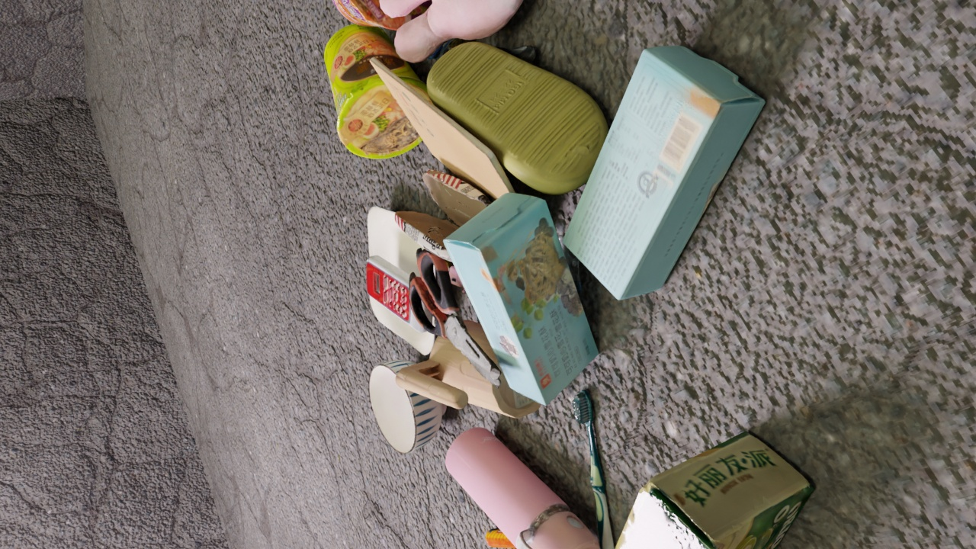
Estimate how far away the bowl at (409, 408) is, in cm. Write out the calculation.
Opposite edges: (373, 367), (429, 441)
True size ≈ 11.6 cm
Size in pixels = sqrt((429 - 373)^2 + (441 - 367)^2) = 93 px
Focal length ≈ 700 px
Depth = focal length * true size / size in pixels = 700 * 11.6 / 93 = 87.3 cm
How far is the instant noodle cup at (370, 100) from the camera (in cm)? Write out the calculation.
Opposite edges: (376, 27), (376, 159)
True size ≈ 14.6 cm
Size in pixels = 159 - 27 = 132 px
Depth = focal length * true size / size in pixels = 700 * 14.6 / 132 = 77.4 cm
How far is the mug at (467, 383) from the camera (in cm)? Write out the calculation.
Opposite edges: (466, 321), (534, 412)
True size ≈ 11.3 cm
Size in pixels = sqrt((534 - 466)^2 + (412 - 321)^2) = 114 px
Depth = focal length * true size / size in pixels = 700 * 11.3 / 114 = 69.4 cm
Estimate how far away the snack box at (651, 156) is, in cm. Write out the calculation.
Opposite edges: (714, 60), (595, 276)
True size ≈ 17.9 cm
Size in pixels = sqrt((714 - 595)^2 + (276 - 60)^2) = 247 px
Depth = focal length * true size / size in pixels = 700 * 17.9 / 247 = 50.7 cm
